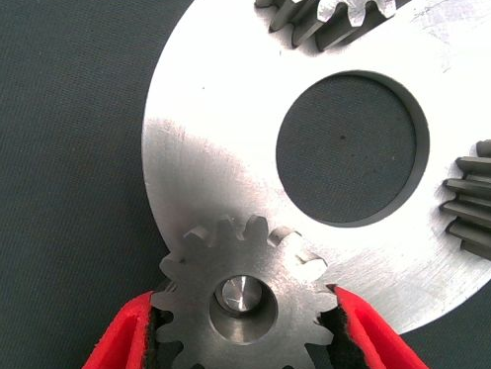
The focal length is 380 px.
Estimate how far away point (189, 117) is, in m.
0.123
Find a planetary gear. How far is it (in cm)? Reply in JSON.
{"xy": [245, 301], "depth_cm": 9.5}
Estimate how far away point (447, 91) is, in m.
0.121
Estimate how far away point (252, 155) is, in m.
0.126
